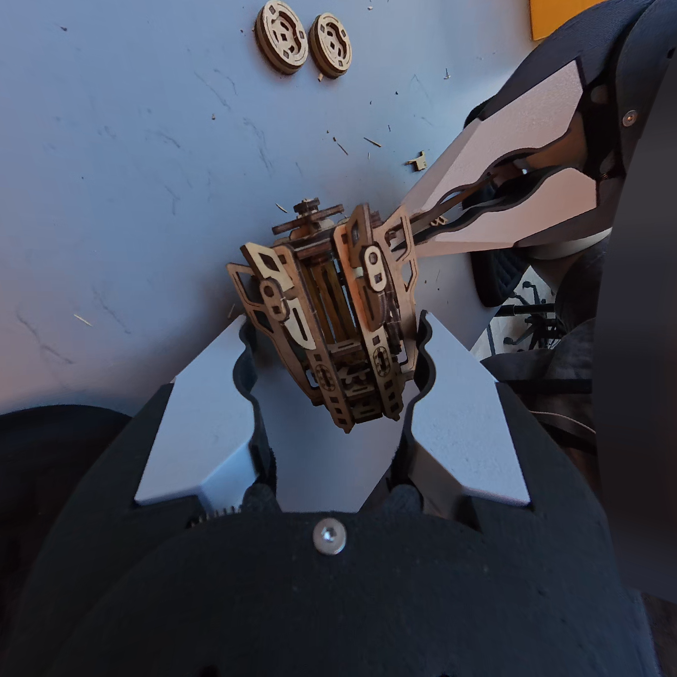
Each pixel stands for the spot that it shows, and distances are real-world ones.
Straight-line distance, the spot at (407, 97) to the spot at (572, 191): 15 centimeters.
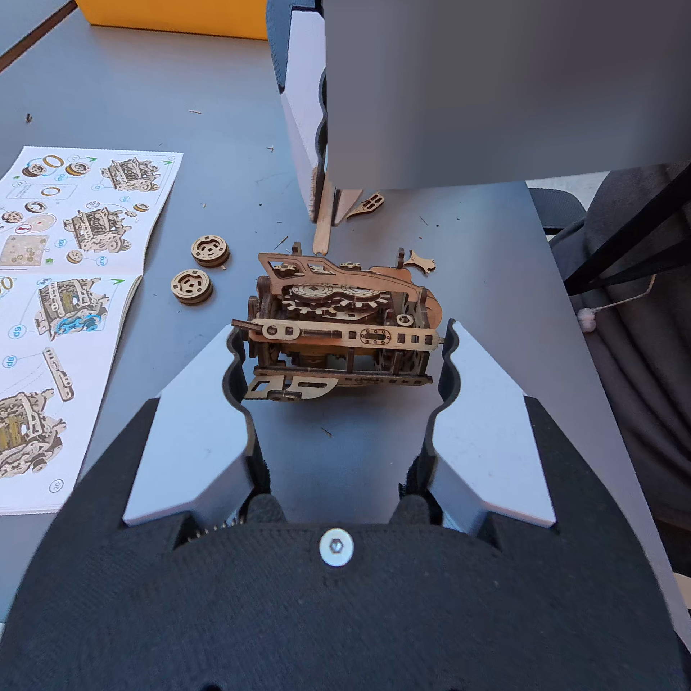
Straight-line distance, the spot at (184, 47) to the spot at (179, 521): 56 centimeters.
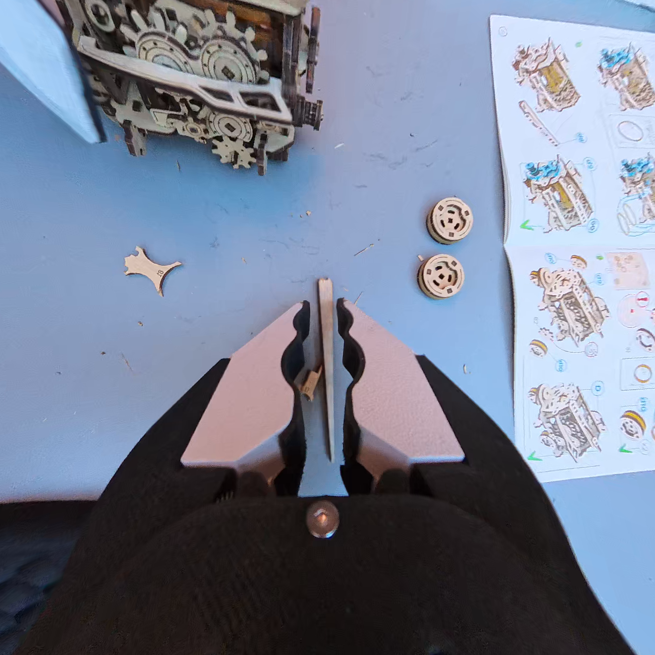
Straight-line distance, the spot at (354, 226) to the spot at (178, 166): 11 centimeters.
